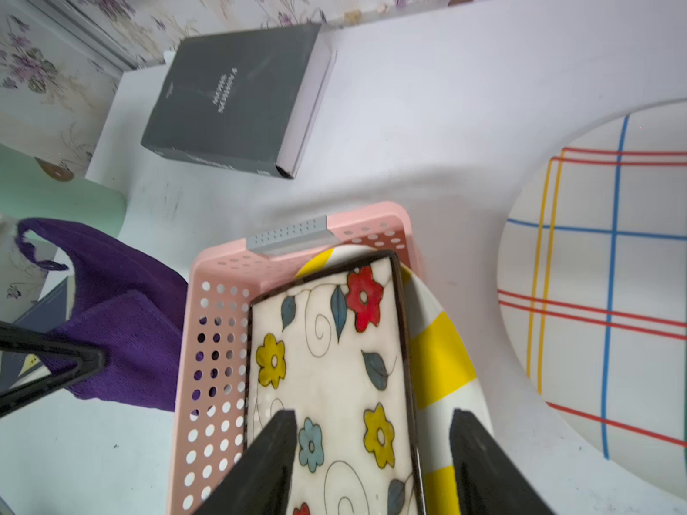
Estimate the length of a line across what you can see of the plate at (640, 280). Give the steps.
Actual size ≈ 25.5 cm
Edge pixels: (640, 110), (640, 476)
Size in pixels = 476 - 110 = 366 px
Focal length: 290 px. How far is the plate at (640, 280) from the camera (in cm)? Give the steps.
Depth = focal length · actual size / size in pixels = 290 · 25.5 / 366 = 20.2 cm
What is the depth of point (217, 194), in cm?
41.1
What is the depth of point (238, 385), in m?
0.290
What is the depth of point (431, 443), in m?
0.161
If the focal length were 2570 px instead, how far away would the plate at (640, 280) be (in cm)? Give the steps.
Depth = focal length · actual size / size in pixels = 2570 · 25.5 / 366 = 179.1 cm
